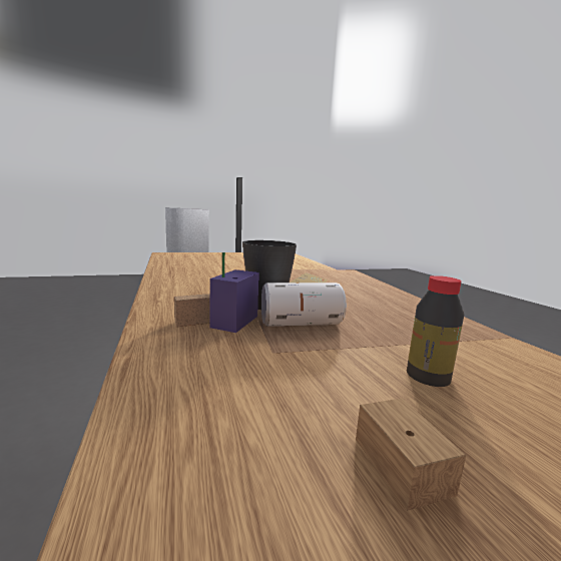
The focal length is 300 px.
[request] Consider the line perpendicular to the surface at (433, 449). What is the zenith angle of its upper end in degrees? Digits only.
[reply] 0
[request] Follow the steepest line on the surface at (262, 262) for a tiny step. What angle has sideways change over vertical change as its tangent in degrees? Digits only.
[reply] 8
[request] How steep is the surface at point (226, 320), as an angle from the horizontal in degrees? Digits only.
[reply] 90
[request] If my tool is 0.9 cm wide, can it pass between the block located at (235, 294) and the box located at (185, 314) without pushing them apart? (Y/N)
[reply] N
